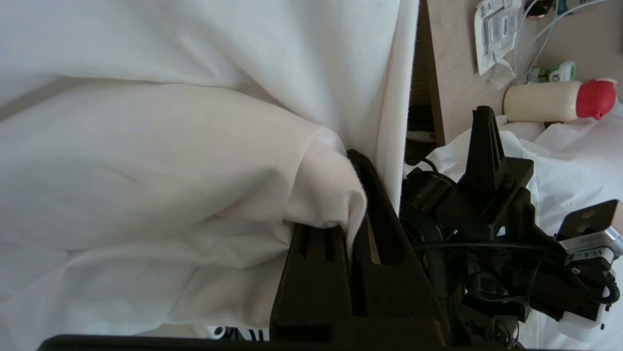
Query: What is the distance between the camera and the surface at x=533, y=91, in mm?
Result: 800
